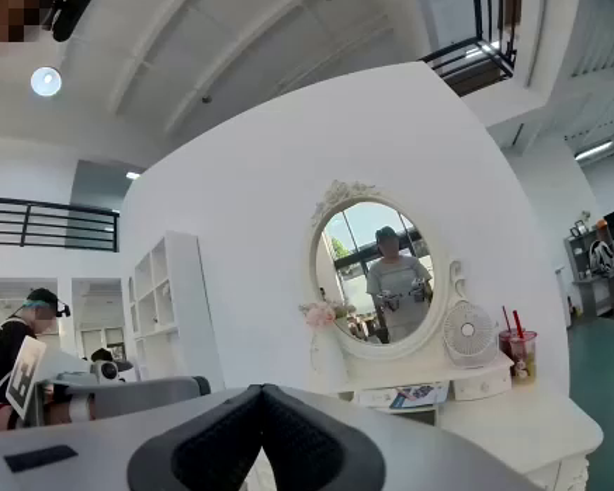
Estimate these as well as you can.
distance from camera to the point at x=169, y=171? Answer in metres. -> 1.869 metres
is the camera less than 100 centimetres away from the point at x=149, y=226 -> no
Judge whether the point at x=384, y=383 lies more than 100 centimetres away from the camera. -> no
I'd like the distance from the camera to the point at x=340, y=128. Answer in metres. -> 0.972 metres
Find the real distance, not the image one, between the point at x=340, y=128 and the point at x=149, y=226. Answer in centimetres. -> 209.0 centimetres
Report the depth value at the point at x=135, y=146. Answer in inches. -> 142.3 inches
